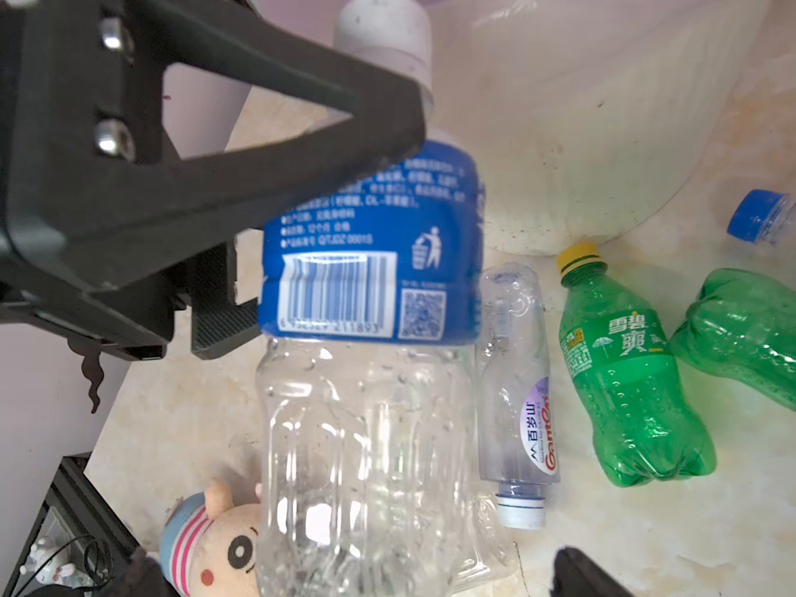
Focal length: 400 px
If the bottle at (x=652, y=442) had to go to where the blue cap at (x=760, y=201) is, what would the move be in the camera's left/right, up/down and forward/back directions? Use inches.
right 3.4, then up 5.5, then forward 0.9
Hey, the place where the yellow cap at (x=580, y=254) is: how would the blue cap at (x=760, y=201) have to move to get there, in the camera's left/right, up/down and forward/back? Use inches.
left 3.7, then down 0.9, then forward 1.7
